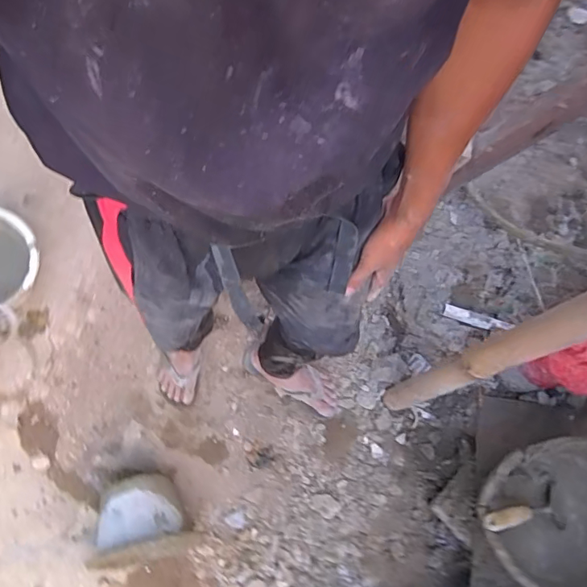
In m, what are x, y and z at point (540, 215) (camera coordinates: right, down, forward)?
(0.642, -0.198, 1.408)

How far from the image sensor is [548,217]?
55.67 inches

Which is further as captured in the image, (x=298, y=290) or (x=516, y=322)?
(x=516, y=322)

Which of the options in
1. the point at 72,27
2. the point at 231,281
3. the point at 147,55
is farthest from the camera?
the point at 231,281

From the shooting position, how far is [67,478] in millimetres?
1141

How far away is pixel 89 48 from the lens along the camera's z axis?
0.199 m

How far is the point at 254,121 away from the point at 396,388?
1060 millimetres

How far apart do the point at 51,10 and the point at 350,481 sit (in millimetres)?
1182

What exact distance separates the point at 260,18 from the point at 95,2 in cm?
7.5

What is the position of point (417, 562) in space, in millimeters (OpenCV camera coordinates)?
(287, 634, 1145)

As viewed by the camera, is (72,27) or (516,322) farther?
(516,322)

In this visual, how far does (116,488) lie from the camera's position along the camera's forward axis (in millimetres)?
1022

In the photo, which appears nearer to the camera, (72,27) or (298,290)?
(72,27)

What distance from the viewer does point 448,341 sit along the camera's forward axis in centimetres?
129.6

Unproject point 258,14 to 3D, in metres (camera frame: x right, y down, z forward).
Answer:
(-0.017, -0.122, 0.226)

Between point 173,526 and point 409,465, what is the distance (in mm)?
595

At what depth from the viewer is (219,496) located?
45.88 inches

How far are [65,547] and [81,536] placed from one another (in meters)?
0.044

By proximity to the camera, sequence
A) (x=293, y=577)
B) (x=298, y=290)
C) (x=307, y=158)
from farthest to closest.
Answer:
(x=293, y=577)
(x=298, y=290)
(x=307, y=158)

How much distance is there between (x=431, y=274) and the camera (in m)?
1.363

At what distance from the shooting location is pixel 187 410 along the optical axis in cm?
119.4

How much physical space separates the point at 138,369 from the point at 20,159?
643 mm

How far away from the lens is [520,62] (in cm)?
44.2
